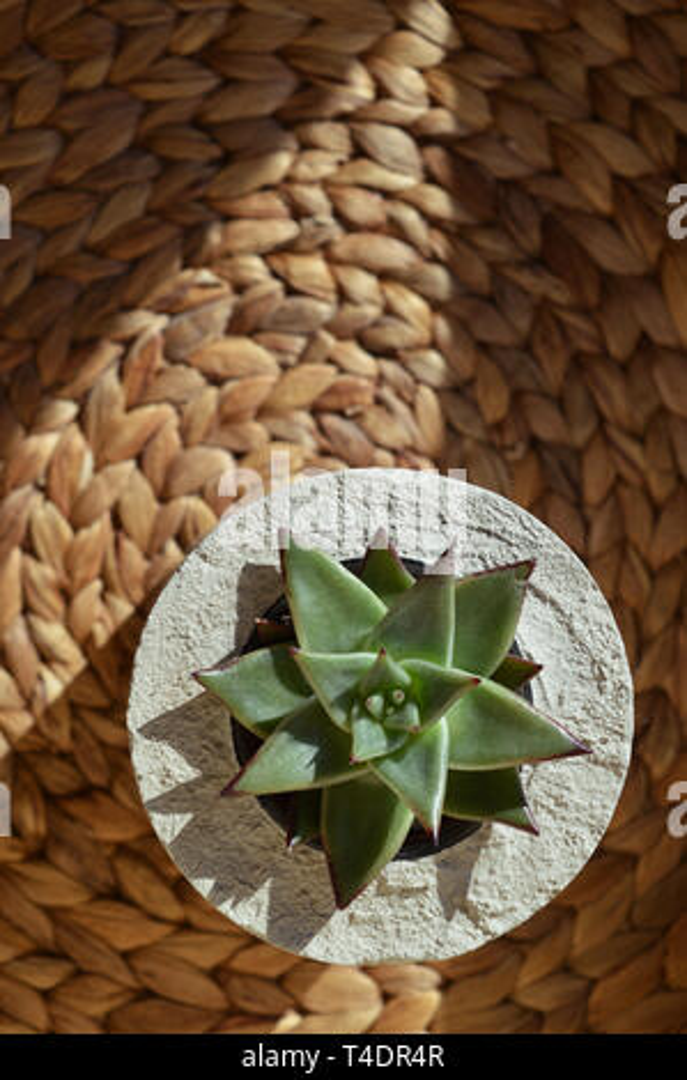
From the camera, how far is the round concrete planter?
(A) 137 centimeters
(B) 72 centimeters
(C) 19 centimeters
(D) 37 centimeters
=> B
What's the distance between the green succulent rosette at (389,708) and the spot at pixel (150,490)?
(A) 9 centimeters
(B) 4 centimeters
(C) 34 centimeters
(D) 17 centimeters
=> D
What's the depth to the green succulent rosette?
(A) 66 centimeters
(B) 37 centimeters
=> A
